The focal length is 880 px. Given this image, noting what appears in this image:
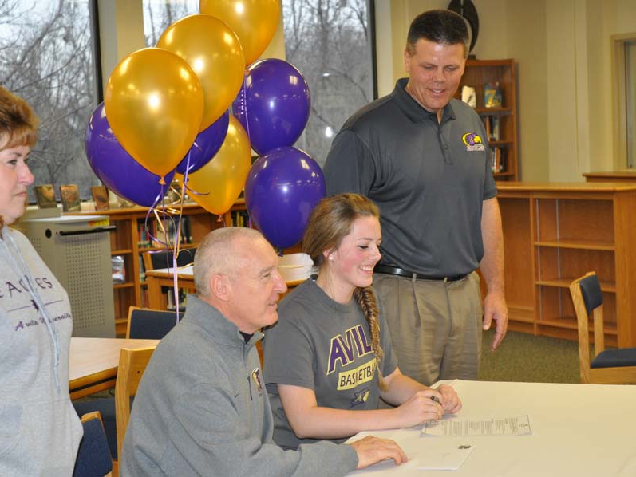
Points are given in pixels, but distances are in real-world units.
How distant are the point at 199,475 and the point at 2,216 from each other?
0.70 meters

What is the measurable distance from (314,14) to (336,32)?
343 millimetres

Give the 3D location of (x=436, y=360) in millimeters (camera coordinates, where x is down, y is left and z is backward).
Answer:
(435, -425, -3137)

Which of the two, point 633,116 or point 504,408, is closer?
point 504,408

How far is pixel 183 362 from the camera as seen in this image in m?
1.93

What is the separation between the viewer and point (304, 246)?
107 inches

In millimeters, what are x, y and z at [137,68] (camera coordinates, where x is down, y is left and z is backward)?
(-538, 572, -2768)

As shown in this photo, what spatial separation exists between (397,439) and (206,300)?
23.5 inches

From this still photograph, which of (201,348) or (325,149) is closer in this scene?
(201,348)

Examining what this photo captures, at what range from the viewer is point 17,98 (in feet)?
5.70

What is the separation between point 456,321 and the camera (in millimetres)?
3121

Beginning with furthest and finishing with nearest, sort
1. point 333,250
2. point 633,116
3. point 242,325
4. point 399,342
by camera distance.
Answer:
1. point 633,116
2. point 399,342
3. point 333,250
4. point 242,325

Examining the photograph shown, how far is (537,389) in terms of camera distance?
257 centimetres

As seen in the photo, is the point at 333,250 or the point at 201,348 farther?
the point at 333,250

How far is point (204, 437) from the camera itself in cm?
187

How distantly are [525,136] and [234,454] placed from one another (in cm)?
969

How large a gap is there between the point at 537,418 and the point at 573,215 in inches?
194

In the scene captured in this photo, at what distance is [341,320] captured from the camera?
102 inches

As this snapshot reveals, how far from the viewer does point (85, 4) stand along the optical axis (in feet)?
28.9

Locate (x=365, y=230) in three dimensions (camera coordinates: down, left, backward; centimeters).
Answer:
(-2, -14, -261)

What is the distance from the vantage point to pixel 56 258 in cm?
732

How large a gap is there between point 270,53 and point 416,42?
675 centimetres

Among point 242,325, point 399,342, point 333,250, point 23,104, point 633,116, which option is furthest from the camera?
point 633,116
